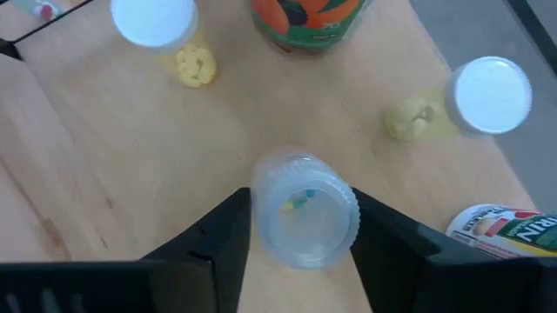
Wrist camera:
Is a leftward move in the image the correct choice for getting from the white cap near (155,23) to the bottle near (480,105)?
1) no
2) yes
1)
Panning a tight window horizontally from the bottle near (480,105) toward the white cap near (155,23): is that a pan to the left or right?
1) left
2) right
1)
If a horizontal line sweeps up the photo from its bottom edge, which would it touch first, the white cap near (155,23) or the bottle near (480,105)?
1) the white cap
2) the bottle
2)
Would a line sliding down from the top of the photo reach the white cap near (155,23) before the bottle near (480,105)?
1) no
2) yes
2)
